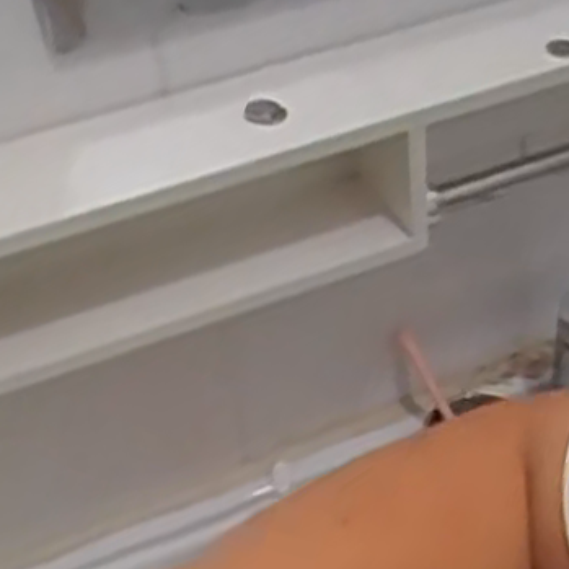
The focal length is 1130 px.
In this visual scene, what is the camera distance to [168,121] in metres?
0.69

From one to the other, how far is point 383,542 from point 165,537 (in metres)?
0.55

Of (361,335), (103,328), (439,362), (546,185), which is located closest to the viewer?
(103,328)

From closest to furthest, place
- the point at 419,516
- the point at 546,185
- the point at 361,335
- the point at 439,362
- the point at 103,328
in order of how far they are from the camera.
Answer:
the point at 419,516, the point at 103,328, the point at 546,185, the point at 361,335, the point at 439,362

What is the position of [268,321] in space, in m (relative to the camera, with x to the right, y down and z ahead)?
(-0.011, 0.026, 0.783)

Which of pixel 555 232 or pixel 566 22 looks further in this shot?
pixel 555 232

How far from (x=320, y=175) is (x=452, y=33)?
128 mm

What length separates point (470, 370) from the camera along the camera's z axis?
0.94 metres

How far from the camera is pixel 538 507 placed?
0.37 metres

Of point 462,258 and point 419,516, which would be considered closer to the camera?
point 419,516

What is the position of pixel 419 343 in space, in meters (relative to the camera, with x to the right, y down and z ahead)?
(0.105, 0.046, 0.877)

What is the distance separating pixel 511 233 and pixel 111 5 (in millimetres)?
615

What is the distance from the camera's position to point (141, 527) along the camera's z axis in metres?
0.85

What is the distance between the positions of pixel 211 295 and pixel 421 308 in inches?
8.72

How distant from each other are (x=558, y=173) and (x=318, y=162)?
0.18 meters

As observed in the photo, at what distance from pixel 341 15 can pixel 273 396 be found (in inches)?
11.34

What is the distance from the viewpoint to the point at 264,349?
80.9 centimetres

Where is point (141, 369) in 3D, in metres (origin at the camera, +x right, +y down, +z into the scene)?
(-0.099, 0.059, 0.789)

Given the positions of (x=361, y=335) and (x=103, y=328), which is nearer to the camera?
(x=103, y=328)

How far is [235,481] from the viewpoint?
0.88 m

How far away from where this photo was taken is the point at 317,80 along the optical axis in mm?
682

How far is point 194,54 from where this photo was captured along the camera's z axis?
692 millimetres

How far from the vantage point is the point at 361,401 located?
2.901ft
